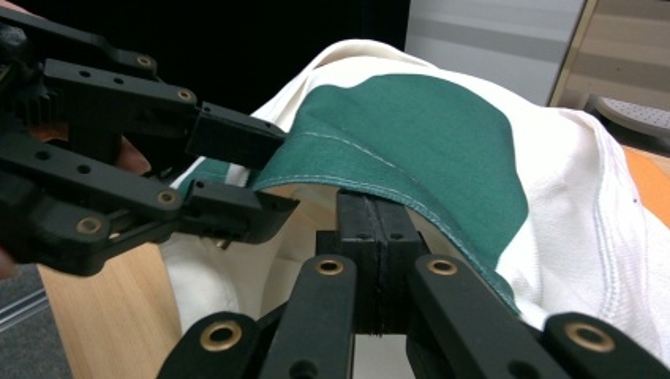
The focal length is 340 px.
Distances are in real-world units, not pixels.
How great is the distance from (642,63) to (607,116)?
1.866ft

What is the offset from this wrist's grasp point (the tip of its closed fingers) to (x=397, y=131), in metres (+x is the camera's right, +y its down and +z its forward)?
(0.017, -0.033, 0.030)

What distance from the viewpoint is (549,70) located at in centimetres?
127.8

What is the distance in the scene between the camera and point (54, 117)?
12.5cm

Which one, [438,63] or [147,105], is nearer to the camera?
[147,105]

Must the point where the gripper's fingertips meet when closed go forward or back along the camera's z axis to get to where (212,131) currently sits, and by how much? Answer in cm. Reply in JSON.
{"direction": "forward", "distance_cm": 3.7}

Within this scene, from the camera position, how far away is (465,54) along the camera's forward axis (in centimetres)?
148.6

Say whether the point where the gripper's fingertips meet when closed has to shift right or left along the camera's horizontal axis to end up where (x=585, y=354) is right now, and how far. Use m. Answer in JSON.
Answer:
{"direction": "right", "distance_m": 0.030}

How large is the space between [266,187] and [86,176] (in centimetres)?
5.2

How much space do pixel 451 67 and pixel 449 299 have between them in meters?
1.689

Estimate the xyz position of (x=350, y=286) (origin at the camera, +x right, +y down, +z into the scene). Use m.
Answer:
(0.003, 0.019, 0.067)

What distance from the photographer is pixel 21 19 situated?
12.4 cm

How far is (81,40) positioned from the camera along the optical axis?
13.2 cm

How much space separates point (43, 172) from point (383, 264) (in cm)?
9.6

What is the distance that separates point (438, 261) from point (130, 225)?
0.090 meters

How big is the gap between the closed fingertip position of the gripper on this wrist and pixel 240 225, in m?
0.041

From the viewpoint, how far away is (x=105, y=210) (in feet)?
0.335

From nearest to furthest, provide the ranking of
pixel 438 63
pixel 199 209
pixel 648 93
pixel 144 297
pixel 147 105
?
pixel 199 209, pixel 147 105, pixel 144 297, pixel 648 93, pixel 438 63

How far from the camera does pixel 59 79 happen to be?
0.119 m

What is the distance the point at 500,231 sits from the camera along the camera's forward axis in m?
0.115

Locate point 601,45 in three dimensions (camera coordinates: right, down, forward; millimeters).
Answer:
(916, -498, 1164)

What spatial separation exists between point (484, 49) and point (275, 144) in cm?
152.8

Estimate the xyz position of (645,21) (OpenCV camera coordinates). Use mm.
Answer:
(973, -528, 1066)

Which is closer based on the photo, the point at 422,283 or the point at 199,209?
the point at 422,283

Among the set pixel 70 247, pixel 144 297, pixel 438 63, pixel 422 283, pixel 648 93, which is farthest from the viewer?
pixel 438 63

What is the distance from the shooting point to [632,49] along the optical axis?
3.658 feet

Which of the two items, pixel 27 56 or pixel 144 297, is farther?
pixel 144 297
